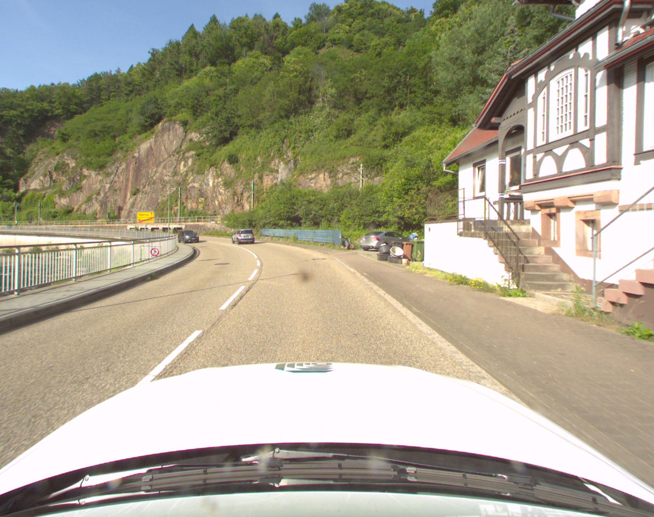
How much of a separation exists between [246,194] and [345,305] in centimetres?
6131

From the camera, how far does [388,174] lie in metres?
48.8

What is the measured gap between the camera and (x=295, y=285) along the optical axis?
9.91 m

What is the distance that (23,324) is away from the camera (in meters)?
6.23

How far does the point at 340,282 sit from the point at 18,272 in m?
8.31

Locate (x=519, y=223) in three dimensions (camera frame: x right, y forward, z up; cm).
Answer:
(558, 1071, 104)

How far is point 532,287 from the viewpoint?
25.8ft

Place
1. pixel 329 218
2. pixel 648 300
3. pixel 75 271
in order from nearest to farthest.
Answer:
pixel 648 300, pixel 75 271, pixel 329 218

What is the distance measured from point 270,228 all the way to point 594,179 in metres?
39.1

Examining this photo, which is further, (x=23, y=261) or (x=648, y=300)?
(x=23, y=261)

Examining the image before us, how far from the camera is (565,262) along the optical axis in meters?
8.28

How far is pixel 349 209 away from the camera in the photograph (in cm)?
3497

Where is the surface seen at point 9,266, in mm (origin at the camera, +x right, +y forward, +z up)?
(-7552, 7698, -206)

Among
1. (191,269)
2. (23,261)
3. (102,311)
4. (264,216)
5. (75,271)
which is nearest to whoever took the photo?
(102,311)

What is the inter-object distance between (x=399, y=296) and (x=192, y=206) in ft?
242

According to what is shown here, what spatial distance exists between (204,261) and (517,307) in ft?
54.3

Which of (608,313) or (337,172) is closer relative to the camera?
(608,313)

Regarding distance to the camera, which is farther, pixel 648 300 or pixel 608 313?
pixel 608 313

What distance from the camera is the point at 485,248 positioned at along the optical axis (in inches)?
377

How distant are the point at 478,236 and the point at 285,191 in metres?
36.0

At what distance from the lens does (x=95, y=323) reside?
6159mm

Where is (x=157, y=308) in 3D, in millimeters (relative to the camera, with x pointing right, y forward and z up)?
(-3691, 7361, -1059)

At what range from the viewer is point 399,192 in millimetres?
29244
